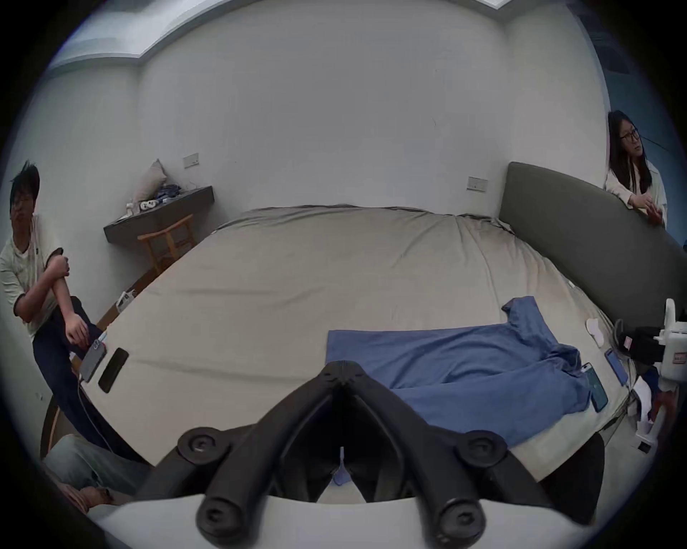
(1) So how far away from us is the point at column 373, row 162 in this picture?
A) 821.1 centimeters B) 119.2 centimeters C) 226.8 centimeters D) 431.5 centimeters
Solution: B
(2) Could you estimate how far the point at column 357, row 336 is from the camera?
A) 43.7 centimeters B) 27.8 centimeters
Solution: A
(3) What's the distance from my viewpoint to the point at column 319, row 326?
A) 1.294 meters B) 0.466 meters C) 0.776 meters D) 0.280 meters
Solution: B
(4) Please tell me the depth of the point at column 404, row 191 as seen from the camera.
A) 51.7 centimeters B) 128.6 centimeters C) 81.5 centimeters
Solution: B
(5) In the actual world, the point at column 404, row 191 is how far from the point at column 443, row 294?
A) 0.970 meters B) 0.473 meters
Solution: A
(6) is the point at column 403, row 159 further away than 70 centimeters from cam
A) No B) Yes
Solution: B
